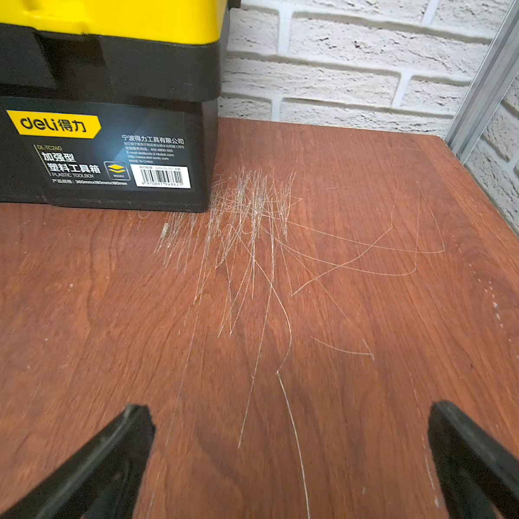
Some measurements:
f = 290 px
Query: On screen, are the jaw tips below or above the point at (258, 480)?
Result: Above
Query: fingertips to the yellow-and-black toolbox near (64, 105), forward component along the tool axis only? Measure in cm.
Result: 14.6 cm
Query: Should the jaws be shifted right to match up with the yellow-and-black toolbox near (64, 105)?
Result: Nope
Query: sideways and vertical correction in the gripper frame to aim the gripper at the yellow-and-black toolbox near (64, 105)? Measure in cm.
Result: 15.2 cm left, then 8.6 cm up
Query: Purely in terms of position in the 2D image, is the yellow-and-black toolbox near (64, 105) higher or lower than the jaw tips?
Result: Higher
